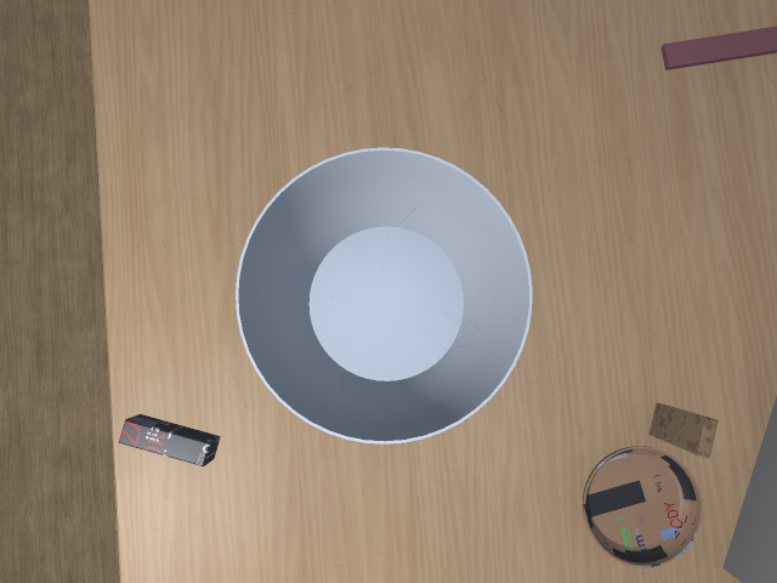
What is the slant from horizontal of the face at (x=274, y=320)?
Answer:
82°
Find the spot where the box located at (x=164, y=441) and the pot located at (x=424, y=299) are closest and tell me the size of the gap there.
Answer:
73mm
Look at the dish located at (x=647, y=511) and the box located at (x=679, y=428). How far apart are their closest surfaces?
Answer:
6mm
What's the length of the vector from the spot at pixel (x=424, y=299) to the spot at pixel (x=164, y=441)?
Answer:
169mm
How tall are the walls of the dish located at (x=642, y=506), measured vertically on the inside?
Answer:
11mm
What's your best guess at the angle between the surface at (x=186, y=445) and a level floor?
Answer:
1°
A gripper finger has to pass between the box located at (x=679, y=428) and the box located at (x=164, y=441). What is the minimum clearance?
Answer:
256mm
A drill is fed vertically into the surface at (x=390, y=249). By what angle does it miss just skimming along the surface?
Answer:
90°
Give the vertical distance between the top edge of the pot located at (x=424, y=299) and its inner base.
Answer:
98mm
